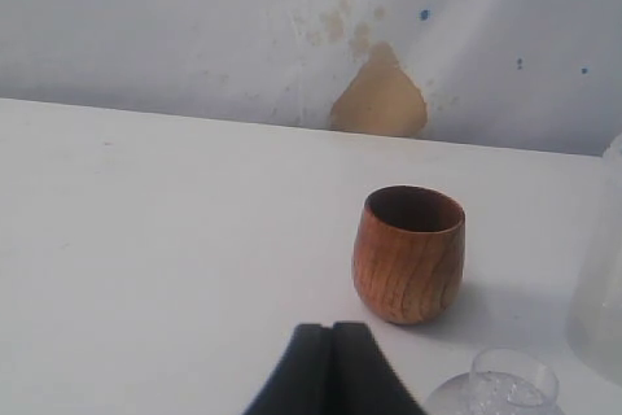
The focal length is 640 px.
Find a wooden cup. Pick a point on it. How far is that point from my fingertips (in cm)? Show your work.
Where the fingertips would meet: at (330, 358), depth ≈ 12.0 cm
Wooden cup: at (407, 261), depth ≈ 39.2 cm
Forward = object depth − fingertip depth = 39.2 − 12.0 = 27.2 cm
Right of the fingertips ≈ 5.1 cm
Down from the fingertips ≈ 1.3 cm
Straight-line distance = √(forward² + right² + down²) = √(27.2² + 5.1² + 1.3²) = 27.7 cm
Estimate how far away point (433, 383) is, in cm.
38.5
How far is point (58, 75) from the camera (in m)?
0.777
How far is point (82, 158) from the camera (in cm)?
63.6
